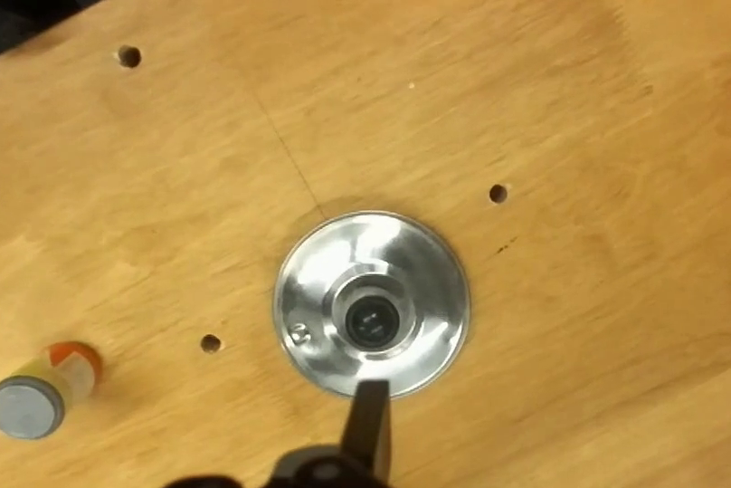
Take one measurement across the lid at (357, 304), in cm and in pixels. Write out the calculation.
Physical size ≈ 9.4 cm
Edge pixels: (273, 304), (469, 304)
Size in the image = 469 - 273 = 196 px
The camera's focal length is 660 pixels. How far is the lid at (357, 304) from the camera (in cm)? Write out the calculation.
Distance from the camera = focal length * physical size / size in the image = 660 * 9.4 / 196 = 31.7 cm
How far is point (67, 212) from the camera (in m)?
0.299
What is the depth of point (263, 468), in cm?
34.3
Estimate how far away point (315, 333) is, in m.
0.318
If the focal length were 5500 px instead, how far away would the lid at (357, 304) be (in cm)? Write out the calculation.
Distance from the camera = focal length * physical size / size in the image = 5500 * 9.4 / 196 = 263.8 cm
